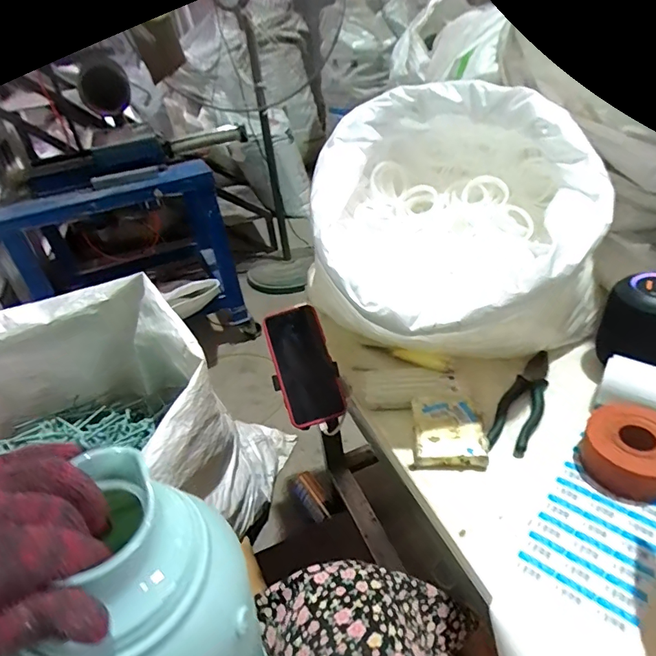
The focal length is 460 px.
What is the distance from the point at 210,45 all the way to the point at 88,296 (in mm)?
2069

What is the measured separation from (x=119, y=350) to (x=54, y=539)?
93.2 cm

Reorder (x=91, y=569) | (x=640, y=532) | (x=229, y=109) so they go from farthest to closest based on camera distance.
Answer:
(x=229, y=109), (x=640, y=532), (x=91, y=569)

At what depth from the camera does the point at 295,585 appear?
0.490 m

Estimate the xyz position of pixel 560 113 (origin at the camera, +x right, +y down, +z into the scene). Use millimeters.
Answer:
(293, -270, 584)

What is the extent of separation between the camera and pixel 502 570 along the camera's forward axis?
1.493 ft

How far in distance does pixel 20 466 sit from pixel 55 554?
0.183ft

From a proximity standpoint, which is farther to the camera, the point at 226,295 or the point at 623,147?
the point at 226,295

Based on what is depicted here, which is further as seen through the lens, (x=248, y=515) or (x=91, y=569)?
(x=248, y=515)

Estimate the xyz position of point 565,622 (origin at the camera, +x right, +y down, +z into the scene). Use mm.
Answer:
(212, 263, 414)

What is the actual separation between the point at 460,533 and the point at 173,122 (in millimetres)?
2513

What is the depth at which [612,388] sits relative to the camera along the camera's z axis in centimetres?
57.2

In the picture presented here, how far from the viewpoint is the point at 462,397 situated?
61.4 cm

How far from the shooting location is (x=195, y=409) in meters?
0.736

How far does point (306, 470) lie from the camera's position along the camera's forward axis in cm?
130.8

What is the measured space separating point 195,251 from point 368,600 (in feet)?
6.580

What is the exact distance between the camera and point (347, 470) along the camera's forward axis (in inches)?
43.71

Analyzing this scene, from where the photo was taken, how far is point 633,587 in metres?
0.433

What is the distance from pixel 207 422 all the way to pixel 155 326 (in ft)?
0.698

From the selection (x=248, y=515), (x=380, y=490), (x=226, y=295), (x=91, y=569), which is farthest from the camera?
(x=226, y=295)

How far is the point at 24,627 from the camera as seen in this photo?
21.0 cm

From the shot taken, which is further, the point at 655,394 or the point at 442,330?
the point at 655,394

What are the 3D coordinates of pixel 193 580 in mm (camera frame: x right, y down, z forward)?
(-77, 145, 265)
